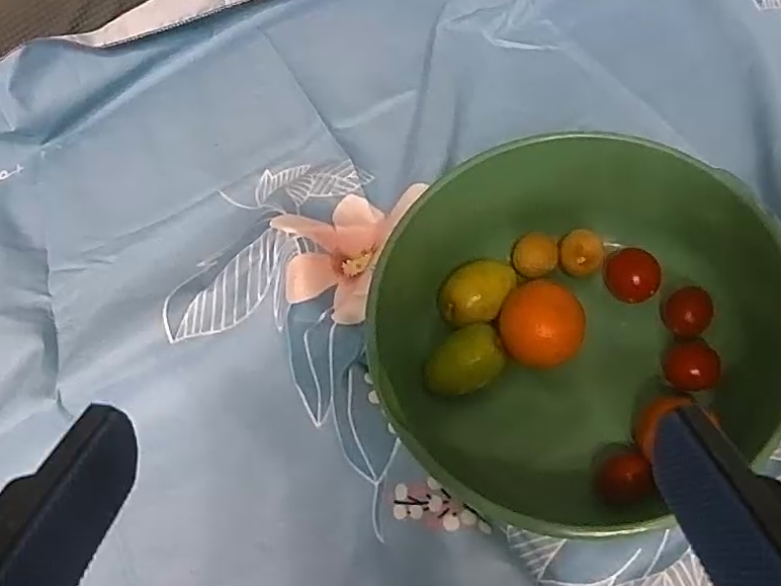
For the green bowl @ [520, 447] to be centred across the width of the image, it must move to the left.
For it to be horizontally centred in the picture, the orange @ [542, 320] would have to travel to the left.
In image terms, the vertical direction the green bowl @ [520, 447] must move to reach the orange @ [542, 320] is up.
